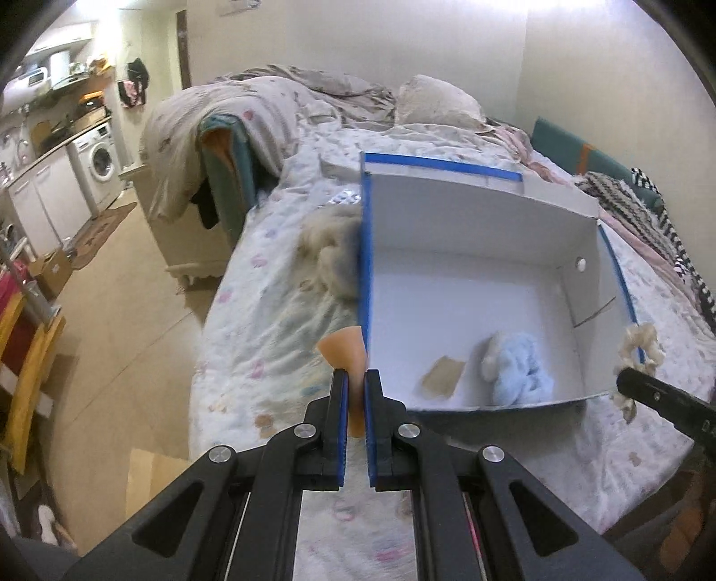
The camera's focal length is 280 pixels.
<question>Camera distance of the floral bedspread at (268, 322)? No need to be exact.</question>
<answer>0.34 m</answer>
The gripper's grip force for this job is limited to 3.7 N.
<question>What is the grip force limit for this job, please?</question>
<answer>3.7 N</answer>
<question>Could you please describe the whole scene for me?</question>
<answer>A two-fingered black gripper reaches over a bed with a pale, patterned cover, where a white box with blue edging holds a fluffy light blue item and a flat tan piece. Rumpled bedding and a pillow lie towards the back of the bed. On the left, a tan floor leads to a kitchen area with white cabinets and a front-loading washing machine.</answer>
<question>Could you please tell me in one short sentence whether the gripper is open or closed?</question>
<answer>The gripper is nearly closed, with its fingers close together around a thin tan item.</answer>
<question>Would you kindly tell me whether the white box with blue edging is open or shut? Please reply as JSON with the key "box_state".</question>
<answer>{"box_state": "open"}</answer>
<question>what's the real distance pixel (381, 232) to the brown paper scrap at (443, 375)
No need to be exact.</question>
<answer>0.19 m</answer>
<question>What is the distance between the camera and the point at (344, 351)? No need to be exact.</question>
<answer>0.12 m</answer>
